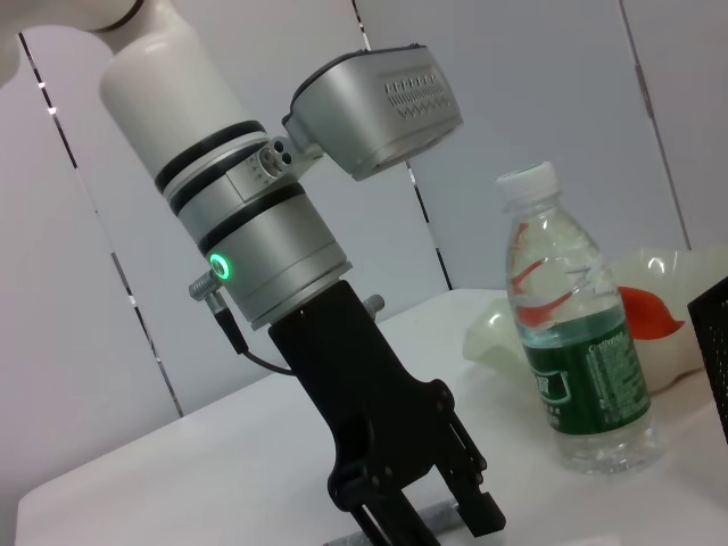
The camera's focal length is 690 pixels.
Depth reading at the fruit plate located at <501, 334>? Answer in a sentence.

The distance from the camera to the fruit plate located at <501, 334> is 570 mm.

Depth reading at the bottle located at <580, 364>? Answer in a sentence.

The distance from the camera to the bottle located at <580, 364> is 376 mm.

Depth reading at the spot at pixel <431, 65>? Answer in a sentence.

The distance from the camera to the spot at pixel <431, 65> is 333 mm.

Depth reading at the spot at pixel <503, 479>? Answer in a sentence.

The distance from the camera to the spot at pixel <503, 479> is 426 mm.

Depth reading at the spot at pixel <461, 275>? Answer in a sentence.

The distance from the camera to the spot at pixel <461, 275> is 944 mm.

